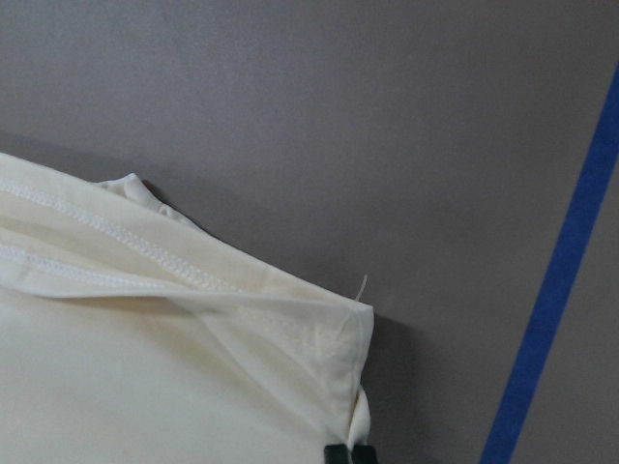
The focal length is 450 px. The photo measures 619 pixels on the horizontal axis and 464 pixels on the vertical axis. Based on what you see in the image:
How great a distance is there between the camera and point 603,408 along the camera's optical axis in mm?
164

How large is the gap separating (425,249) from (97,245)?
0.14 m

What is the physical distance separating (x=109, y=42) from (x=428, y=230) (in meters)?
0.17

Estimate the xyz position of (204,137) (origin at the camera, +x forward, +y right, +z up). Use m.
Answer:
(0.199, -0.047, 0.041)

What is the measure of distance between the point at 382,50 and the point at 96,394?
0.627ft

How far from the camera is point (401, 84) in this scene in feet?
0.59

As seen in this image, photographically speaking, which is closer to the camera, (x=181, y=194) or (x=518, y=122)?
(x=518, y=122)

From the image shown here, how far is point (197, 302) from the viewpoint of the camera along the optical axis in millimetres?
182

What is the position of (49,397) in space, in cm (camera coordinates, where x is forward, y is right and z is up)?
(20.2, -11.8, -7.6)

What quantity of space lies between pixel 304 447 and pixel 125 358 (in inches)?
3.33

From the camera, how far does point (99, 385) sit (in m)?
0.20

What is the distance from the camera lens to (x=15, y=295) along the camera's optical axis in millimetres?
203

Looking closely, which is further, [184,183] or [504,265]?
[184,183]

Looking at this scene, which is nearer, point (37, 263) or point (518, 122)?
point (518, 122)

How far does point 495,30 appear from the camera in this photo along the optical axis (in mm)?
170

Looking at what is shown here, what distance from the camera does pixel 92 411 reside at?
196 mm

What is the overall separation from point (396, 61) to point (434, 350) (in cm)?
11.7

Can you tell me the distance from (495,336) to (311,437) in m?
0.08

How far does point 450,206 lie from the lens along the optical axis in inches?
6.87

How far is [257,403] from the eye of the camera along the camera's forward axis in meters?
0.17

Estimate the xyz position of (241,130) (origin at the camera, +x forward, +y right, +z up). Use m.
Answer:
(0.194, -0.030, 0.044)
